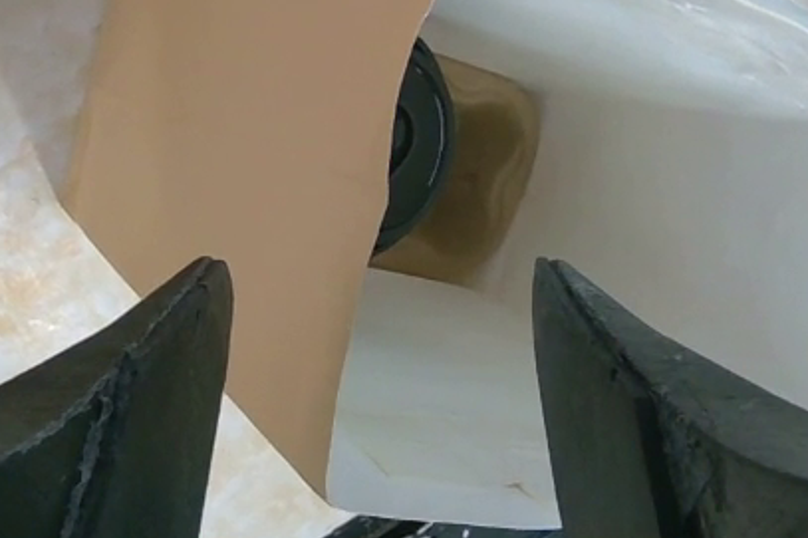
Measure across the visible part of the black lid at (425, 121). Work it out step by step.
True size ≈ 6.4 cm
Edges: (408, 234), (435, 57)
Apparent size = √((435 - 408)² + (234 - 57)²) = 179 px
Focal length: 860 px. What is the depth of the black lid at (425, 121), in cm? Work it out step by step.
Distance from the camera = focal length · true size / apparent size = 860 · 6.4 / 179 = 30.7 cm
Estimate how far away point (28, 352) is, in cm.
38.8
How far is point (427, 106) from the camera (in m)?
0.30
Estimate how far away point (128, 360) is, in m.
0.10
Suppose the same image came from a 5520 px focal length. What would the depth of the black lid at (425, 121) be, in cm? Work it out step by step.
Distance from the camera = focal length · true size / apparent size = 5520 · 6.4 / 179 = 197.4 cm
